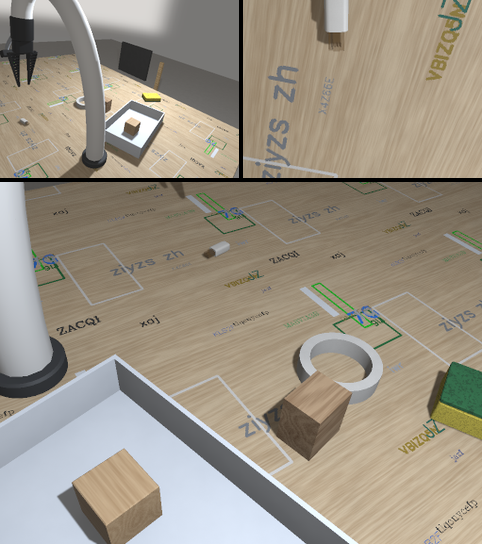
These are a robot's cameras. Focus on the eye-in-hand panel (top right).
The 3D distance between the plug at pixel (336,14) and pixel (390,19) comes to 42 millimeters.
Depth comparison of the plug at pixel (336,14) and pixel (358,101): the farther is pixel (358,101).
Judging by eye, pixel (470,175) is 346 millimeters from the camera.
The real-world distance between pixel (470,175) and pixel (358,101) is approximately 125 millimeters.
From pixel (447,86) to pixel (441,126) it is 37 millimeters.
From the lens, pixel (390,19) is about 279 millimeters away.
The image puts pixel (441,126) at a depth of 322 millimeters.
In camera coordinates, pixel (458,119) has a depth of 319 millimeters.
